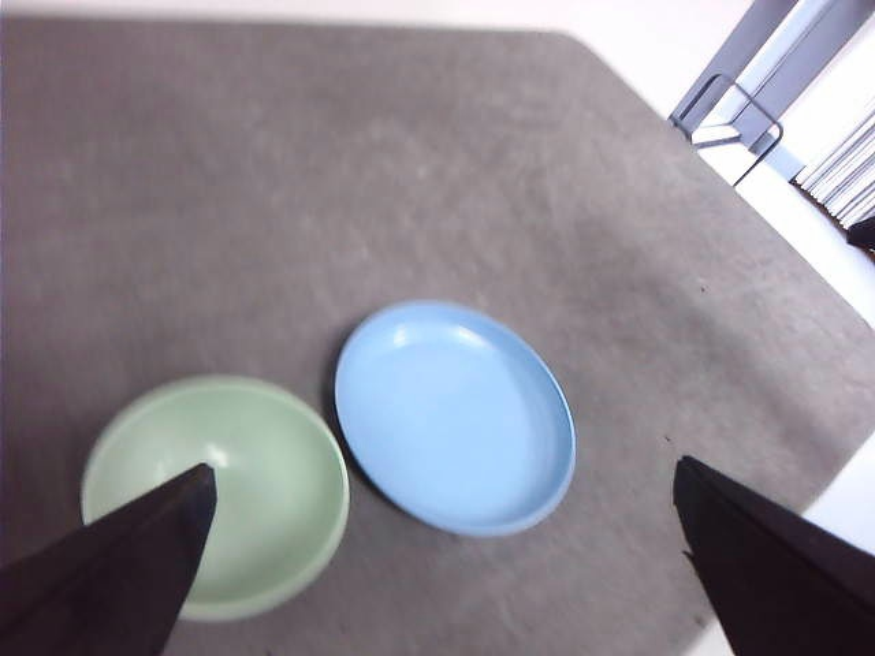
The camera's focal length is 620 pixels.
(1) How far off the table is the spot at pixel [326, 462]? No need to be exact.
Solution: 4 cm
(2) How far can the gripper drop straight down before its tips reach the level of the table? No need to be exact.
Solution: 29 cm
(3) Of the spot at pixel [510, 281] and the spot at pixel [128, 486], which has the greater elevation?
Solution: The spot at pixel [128, 486]
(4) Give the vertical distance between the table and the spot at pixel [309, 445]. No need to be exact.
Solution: 4 cm
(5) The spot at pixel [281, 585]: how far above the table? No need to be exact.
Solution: 2 cm
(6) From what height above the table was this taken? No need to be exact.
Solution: 39 cm
